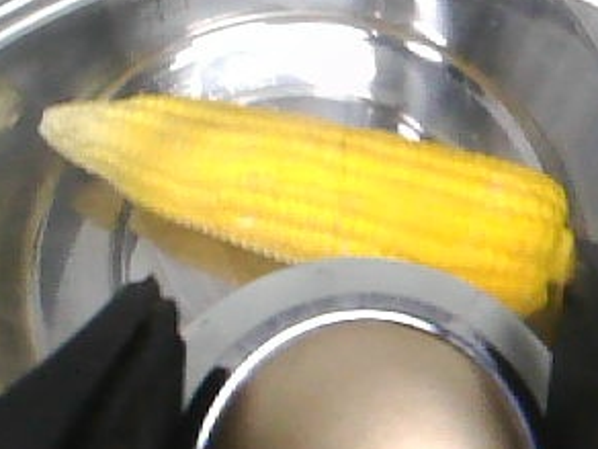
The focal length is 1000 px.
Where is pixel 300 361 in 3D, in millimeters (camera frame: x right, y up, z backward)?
(0, -15, -112)

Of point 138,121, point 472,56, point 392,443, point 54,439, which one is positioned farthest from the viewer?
point 472,56

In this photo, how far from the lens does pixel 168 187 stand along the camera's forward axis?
0.271m

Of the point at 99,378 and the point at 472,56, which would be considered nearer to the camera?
the point at 99,378

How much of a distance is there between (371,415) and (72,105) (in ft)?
0.670

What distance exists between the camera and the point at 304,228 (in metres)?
0.258

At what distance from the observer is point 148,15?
1.061 ft

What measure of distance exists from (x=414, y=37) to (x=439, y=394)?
0.804ft

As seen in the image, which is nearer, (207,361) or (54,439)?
(54,439)

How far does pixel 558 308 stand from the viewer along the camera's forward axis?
249mm

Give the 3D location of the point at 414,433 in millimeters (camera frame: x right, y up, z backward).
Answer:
(12, -22, -109)

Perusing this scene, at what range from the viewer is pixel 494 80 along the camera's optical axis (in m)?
0.339

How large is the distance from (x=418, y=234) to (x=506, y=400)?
142 mm

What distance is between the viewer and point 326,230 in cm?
25.6

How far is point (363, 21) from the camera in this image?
335 mm

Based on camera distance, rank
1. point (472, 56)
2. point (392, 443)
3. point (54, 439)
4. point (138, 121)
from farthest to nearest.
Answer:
point (472, 56) > point (138, 121) > point (392, 443) > point (54, 439)

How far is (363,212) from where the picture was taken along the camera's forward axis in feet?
0.834

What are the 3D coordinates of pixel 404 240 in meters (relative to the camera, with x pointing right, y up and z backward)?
(0.026, -0.004, -0.252)

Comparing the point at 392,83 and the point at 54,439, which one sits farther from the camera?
the point at 392,83

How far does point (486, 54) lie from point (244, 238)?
0.399 feet

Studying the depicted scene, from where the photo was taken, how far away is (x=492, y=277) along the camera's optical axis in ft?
0.820

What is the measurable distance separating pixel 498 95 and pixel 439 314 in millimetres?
235

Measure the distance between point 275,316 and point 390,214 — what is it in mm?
139
